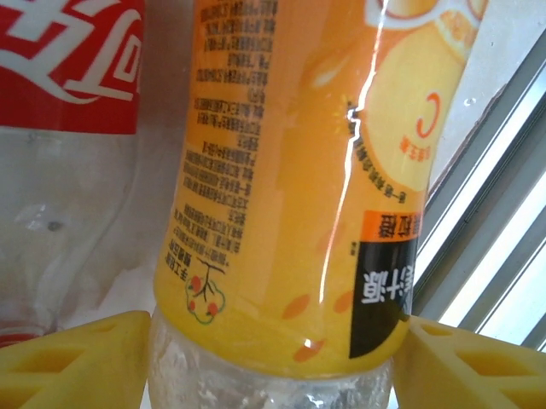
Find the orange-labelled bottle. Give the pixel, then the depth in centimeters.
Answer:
(299,170), 5.9 centimeters

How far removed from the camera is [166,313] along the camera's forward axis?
2.83 inches

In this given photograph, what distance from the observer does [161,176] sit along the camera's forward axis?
110 millimetres

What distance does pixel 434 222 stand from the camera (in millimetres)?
125

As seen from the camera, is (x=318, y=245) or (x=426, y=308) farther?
(x=426, y=308)

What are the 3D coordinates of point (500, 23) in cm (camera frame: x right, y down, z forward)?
(7.3, -5.8, 10.5)

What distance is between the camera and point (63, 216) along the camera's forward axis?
11.0 centimetres

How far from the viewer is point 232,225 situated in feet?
0.210

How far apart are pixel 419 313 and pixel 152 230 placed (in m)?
0.108

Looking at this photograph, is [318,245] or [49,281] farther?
[49,281]

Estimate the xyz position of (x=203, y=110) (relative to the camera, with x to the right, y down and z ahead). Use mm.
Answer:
(-13, -19, 67)

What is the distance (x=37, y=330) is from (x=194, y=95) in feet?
0.351

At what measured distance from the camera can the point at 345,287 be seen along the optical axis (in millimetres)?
63

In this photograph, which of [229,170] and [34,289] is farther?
[34,289]

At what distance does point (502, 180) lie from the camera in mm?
121

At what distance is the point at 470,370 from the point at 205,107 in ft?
0.235

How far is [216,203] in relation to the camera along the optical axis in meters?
0.065

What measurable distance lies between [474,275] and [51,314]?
0.157 meters
